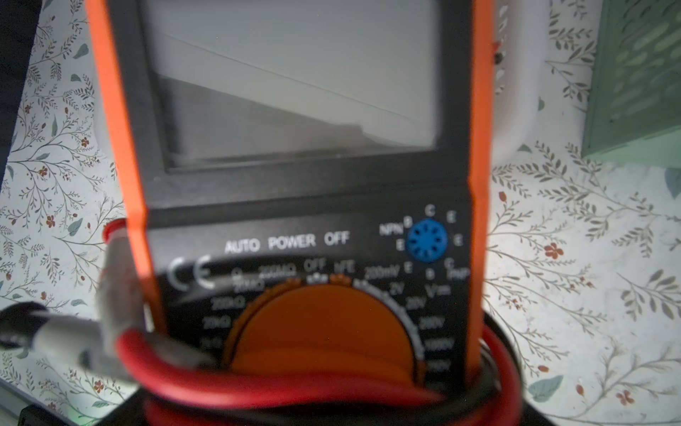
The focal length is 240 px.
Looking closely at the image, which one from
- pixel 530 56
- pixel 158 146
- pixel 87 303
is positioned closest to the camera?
pixel 158 146

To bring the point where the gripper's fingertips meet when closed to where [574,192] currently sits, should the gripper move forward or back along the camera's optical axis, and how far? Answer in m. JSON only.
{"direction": "forward", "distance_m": 0.135}

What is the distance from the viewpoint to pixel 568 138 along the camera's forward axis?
233mm

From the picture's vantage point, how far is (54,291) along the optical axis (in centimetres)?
35.5

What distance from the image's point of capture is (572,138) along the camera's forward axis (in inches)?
9.15

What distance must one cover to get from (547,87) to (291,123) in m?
0.303

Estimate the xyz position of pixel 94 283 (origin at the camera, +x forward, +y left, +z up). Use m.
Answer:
(0.341, 0.338, -0.099)

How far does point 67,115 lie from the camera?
0.369 meters

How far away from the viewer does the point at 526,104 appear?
0.145 metres

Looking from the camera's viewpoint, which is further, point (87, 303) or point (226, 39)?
point (87, 303)

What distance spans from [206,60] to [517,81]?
17.5cm

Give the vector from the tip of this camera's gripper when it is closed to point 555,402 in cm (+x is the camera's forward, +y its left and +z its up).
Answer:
(12.9, -21.1, -11.8)

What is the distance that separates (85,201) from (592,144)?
619 mm

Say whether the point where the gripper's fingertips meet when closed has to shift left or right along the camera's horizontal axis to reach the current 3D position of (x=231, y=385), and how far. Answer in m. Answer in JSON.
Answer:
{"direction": "left", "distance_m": 0.022}

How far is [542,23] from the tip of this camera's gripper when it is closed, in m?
0.213

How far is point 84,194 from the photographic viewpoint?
1.160ft

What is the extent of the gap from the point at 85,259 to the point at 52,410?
20.8 centimetres

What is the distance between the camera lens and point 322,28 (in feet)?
0.194

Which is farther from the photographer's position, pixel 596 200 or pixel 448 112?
pixel 596 200

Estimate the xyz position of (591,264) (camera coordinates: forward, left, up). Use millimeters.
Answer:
(224, -245, -48)

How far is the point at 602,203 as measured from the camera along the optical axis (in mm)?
225

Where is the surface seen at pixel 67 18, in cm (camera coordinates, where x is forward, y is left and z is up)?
(38.0, 42.0, 28.4)

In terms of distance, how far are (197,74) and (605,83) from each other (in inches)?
12.57

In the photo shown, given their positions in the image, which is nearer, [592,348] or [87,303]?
[592,348]

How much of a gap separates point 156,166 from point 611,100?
12.76 inches

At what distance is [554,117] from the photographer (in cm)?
23.6

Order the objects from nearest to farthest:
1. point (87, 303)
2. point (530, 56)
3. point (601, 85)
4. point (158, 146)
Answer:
point (158, 146) → point (530, 56) → point (601, 85) → point (87, 303)
